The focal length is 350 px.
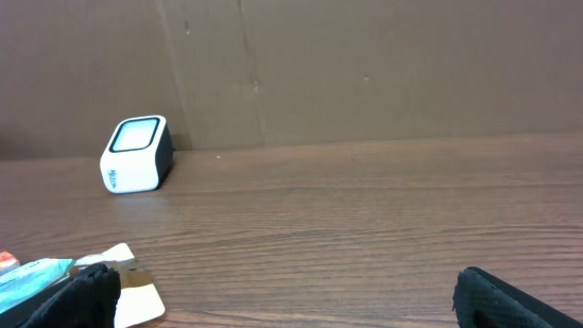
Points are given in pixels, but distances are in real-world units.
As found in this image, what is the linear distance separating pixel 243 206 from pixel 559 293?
1.150ft

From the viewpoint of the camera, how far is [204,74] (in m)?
0.610

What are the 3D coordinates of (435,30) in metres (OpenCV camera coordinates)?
(0.221, -0.205, 0.520)

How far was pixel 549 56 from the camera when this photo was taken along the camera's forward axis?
1.685 feet

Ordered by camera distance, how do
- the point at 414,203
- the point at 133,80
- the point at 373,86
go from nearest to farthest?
the point at 414,203 → the point at 373,86 → the point at 133,80

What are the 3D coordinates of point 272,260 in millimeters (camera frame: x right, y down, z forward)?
(-20, 104, 373)

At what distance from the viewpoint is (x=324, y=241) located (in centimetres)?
39.1

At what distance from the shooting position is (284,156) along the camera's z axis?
607 millimetres

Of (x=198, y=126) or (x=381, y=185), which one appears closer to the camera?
(x=381, y=185)

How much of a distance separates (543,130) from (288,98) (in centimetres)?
43.0

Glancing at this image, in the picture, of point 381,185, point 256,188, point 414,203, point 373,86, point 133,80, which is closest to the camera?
point 414,203

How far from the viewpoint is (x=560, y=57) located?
512mm

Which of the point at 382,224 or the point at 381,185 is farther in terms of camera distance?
the point at 381,185

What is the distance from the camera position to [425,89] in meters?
0.564

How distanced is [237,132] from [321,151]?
0.166m

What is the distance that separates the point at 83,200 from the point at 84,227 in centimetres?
9.3

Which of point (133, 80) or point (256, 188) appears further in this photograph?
point (133, 80)

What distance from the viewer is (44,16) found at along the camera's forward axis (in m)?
0.609

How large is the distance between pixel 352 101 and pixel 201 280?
382 mm

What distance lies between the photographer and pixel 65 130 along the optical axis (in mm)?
717

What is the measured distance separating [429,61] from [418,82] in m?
0.036

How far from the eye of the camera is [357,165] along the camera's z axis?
54.4 centimetres

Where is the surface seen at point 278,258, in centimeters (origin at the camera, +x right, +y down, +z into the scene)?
(-1.4, 10.2, 37.5)
